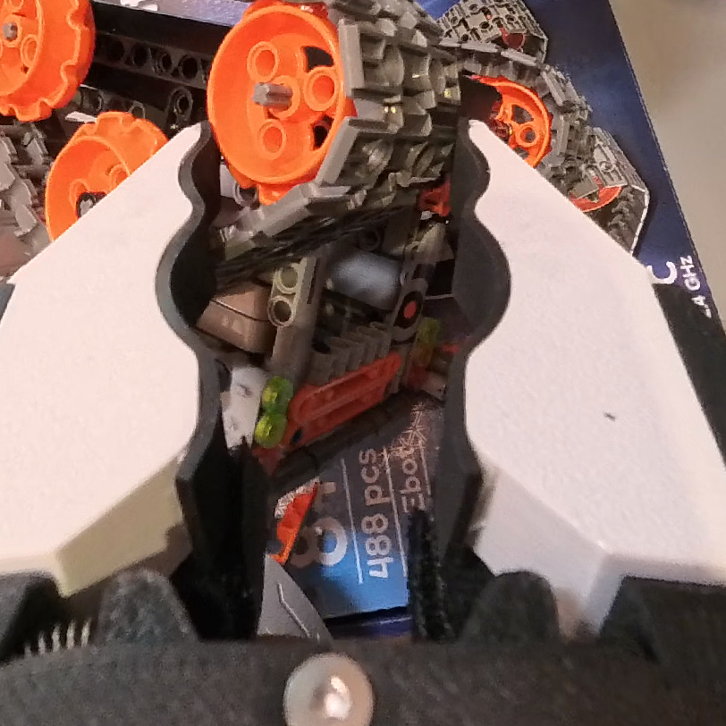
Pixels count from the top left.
What distance is pixel [530, 92] from the camera at in mm?
Roughly 206 mm.

Could you work out the distance between pixel [187, 409] and pixel [96, 544] in mm?
Looks like 16 mm.

From this vantage point, how far off is pixel [187, 409] in mm?
78 mm from the camera.

